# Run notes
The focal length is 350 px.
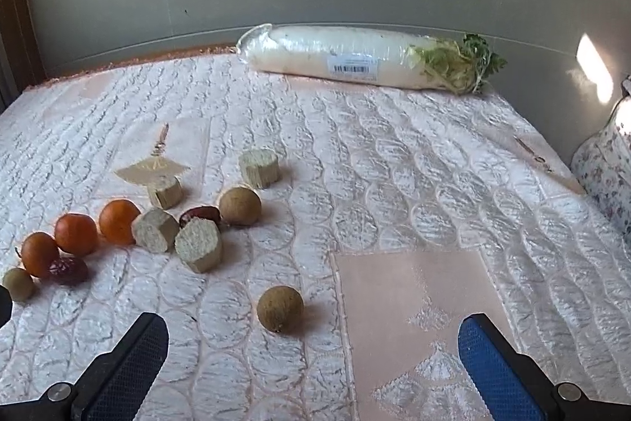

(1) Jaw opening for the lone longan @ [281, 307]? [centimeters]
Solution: 2.5 cm
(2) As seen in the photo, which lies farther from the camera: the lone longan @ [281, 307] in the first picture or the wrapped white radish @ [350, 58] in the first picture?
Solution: The wrapped white radish
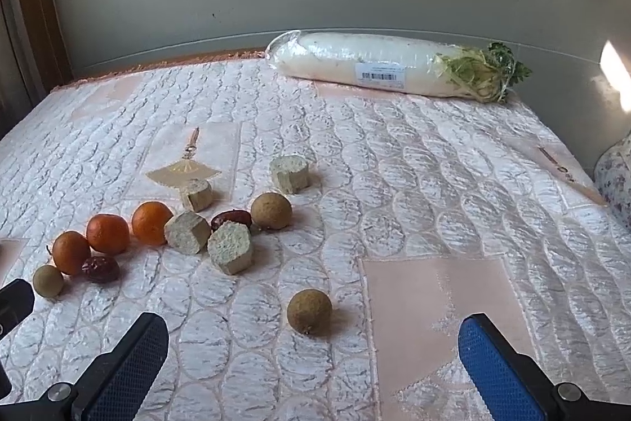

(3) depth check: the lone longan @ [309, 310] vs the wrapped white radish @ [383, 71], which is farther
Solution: The wrapped white radish
